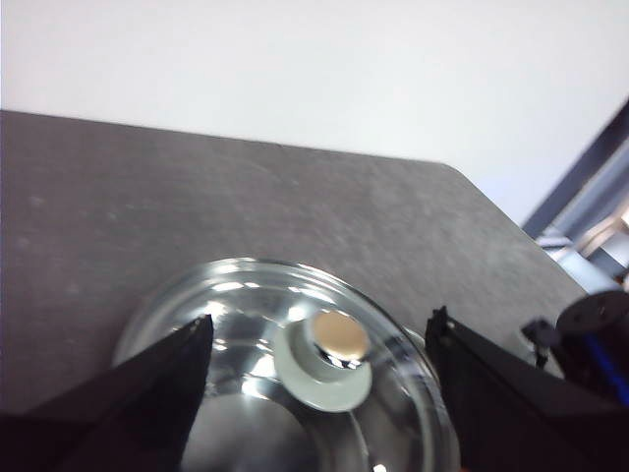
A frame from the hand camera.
Input: Tell me how much farther the gripper must advance to line up with the lid. Roughly is fine.
Output: 0.12 meters
Input: Could you tell me the side and height adjustment to line the gripper up with the lid? Roughly is fine.
Output: left 0.00 meters and down 0.11 meters
